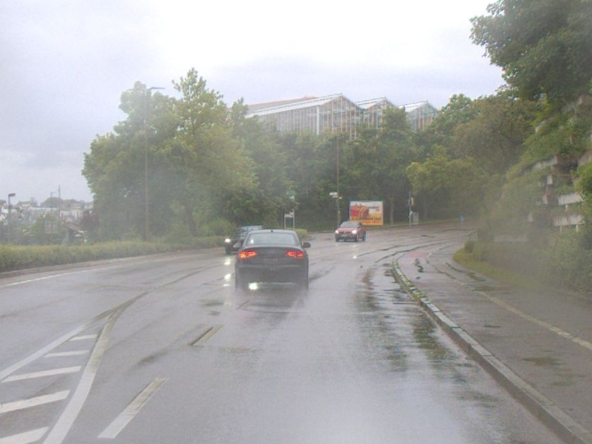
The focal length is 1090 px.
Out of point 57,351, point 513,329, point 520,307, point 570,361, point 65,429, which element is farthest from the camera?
point 520,307

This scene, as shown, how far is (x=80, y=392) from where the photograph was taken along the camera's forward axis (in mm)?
9247

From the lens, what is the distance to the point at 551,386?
9257 mm

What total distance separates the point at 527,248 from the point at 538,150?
3.97 meters

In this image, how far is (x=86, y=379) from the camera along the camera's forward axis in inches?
396

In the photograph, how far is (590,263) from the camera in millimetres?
19885

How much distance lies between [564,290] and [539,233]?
11.7 meters

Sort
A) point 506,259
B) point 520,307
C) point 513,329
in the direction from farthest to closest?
point 506,259
point 520,307
point 513,329

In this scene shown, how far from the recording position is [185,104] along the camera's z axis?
62346 mm

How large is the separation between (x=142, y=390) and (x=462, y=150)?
44.5 metres

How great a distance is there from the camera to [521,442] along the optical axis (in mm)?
7531

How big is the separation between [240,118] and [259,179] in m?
10.2

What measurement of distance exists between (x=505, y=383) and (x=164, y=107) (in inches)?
1985

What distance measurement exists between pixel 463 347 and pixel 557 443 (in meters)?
5.67

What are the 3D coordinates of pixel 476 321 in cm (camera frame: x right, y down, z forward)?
(255, 133, 1544)

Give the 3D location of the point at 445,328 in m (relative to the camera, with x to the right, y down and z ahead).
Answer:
(2.15, 1.46, 15.74)

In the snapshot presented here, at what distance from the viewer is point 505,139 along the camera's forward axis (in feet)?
176

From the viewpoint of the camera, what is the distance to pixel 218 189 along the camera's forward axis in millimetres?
68675

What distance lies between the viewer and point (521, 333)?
13789mm

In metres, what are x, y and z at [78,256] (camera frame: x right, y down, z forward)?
(-7.67, 1.15, 38.58)

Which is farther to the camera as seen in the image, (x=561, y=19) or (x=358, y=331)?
(x=561, y=19)

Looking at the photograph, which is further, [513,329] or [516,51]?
[516,51]

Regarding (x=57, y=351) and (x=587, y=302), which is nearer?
(x=57, y=351)
